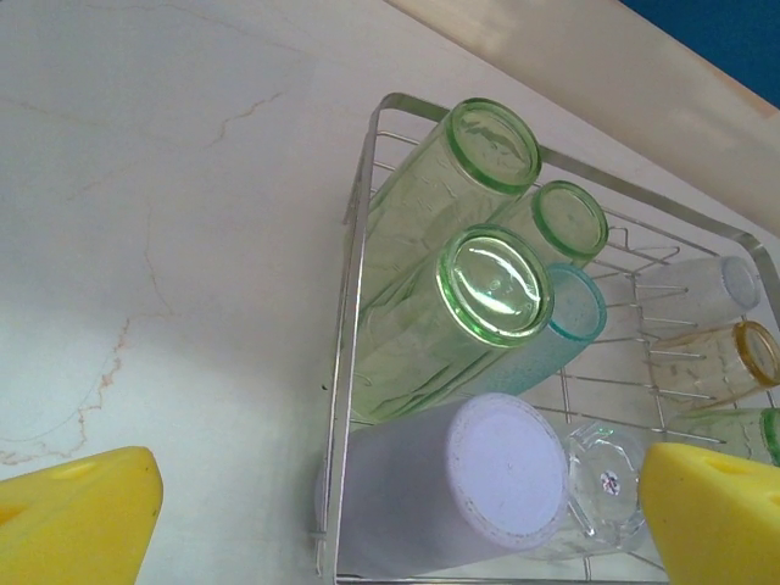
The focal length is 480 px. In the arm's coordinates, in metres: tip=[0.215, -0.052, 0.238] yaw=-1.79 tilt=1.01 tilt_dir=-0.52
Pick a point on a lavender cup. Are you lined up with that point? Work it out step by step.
Lavender cup: pixel (488, 475)
Spot straight below the gripper: (234, 520)
Error right in the picture ≈ 0.069 m
Error up in the picture ≈ 0.009 m
Picture right, in the arm's axes = (cos(yaw), sin(yaw)) = (cos(-1.79), sin(-1.79)) = (-0.217, -0.976)
Picture up, in the arm's axes = (-sin(yaw), cos(yaw)) = (0.976, -0.217)
Move = error right · picture right + error up · picture up = 0.069 · (-0.217, -0.976) + 0.009 · (0.976, -0.217) = (-0.006, -0.069) m
Goal = tip + move = (0.215, -0.052) + (-0.006, -0.069) = (0.209, -0.121) m
Length of the move = √((-0.006)² + (-0.069)²) = 0.069 m
Lined up (within 0.02 m)? 0.069 ≥ 0.02, so no
